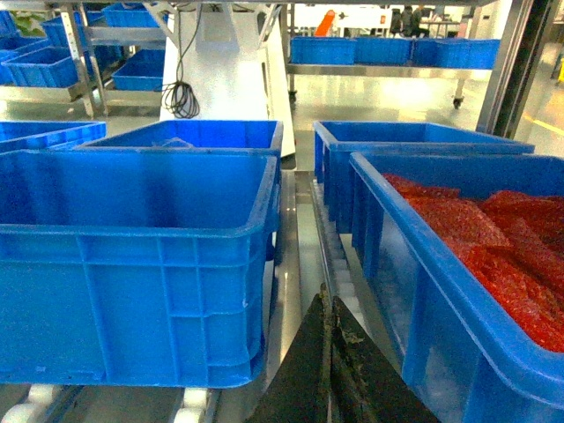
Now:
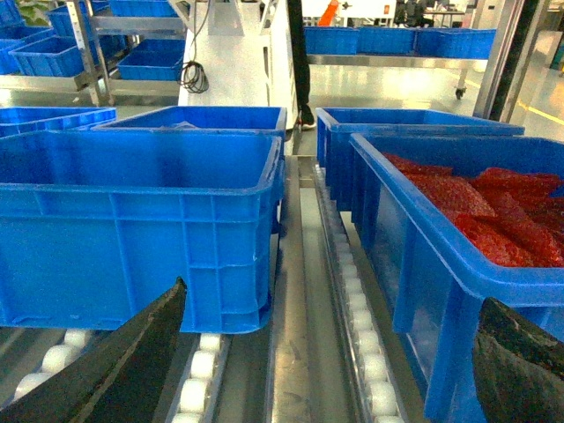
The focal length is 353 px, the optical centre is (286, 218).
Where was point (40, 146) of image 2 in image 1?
[17, 168]
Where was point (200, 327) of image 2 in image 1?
[183, 380]
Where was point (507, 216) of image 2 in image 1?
[522, 245]
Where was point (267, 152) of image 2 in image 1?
[261, 175]
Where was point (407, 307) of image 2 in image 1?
[418, 359]
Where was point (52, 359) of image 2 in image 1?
[13, 421]
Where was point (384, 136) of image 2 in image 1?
[386, 155]
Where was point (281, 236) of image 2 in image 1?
[276, 263]
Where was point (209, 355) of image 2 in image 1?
[194, 415]
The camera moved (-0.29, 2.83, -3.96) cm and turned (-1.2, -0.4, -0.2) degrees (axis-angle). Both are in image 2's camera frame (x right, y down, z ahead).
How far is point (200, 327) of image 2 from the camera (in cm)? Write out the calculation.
Match in image 1: (183, 380)
Lens distortion: small
With the camera's turn undone = (183, 380) rotated by (1.2, 0.4, 0.2) degrees = (186, 370)
Shift in y = 370 - 327 = 43 px
Pixels from centre = 370 - 218 = 152 px
Depth = (focal length × move down - pixels from centre × move ahead) / shift = (353 × 2.83 - 152 × (-3.96)) / 43 = (998.99 - (-601.92)) / 43 = 1600.91 / 43 = 37.2 cm
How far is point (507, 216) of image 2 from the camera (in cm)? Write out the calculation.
Match in image 1: (522, 245)
Lens distortion: small
With the camera's turn undone = (522, 245) rotated by (1.2, 0.4, 0.2) degrees = (525, 239)
Shift in y = 239 - 216 = 23 px
Pixels from centre = 239 - 218 = 21 px
Depth = (focal length × move down - pixels from centre × move ahead) / shift = (353 × 2.83 - 21 × (-3.96)) / 23 = (998.99 - (-83.16)) / 23 = 1082.15 / 23 = 47.1 cm
